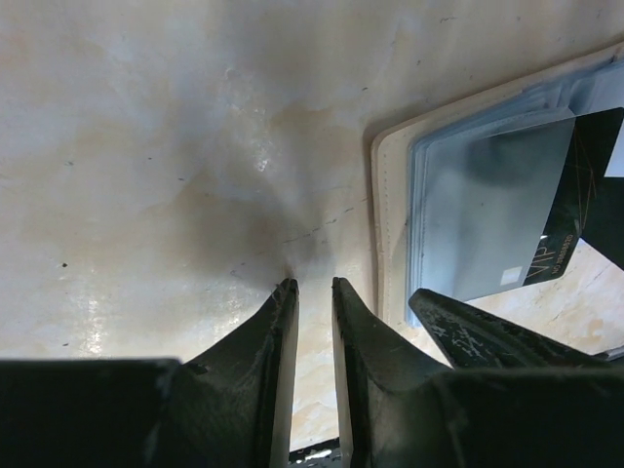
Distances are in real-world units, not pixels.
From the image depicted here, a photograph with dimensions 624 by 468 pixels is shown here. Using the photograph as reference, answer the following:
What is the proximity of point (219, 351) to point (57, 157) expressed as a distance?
2.31 inches

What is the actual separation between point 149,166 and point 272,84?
3.8 centimetres

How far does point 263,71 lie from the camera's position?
10.5 centimetres

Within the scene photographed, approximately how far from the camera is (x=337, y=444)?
0.242m

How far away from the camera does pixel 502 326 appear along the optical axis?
4.58 inches

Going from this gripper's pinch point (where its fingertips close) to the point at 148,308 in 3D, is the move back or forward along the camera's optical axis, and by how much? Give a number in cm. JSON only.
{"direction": "back", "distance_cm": 1.8}

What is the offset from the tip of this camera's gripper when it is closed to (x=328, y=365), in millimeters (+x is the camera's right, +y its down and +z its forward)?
(7, 40, 43)

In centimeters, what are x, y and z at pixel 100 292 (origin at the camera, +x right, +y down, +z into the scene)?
(-6.1, 1.7, 12.1)

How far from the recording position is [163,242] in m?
0.120

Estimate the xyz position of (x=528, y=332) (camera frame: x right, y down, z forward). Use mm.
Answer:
(58, 27, 112)

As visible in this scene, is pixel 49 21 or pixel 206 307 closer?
pixel 49 21

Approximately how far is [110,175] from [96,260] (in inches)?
1.03

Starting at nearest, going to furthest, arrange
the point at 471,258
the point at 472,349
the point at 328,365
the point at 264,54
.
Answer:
1. the point at 264,54
2. the point at 472,349
3. the point at 471,258
4. the point at 328,365

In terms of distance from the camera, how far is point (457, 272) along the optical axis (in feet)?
0.574

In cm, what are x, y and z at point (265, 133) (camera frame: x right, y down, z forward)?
(-1.3, -2.7, 11.5)

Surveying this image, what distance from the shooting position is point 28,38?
3.23 inches

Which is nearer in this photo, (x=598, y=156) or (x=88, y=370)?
(x=88, y=370)

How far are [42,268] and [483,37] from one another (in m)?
0.142

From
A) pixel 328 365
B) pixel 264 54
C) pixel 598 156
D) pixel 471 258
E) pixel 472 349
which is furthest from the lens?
pixel 328 365

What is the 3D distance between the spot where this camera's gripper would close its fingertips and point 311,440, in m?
0.120

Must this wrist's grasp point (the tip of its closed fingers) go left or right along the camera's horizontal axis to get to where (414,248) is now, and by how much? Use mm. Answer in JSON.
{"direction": "right", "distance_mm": 39}

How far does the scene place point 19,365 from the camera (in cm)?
3.4

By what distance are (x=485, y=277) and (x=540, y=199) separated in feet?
0.135

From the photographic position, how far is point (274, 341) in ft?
0.291

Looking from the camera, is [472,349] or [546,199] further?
[546,199]

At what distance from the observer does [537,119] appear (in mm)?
140

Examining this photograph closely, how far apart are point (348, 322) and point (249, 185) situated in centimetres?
4.9
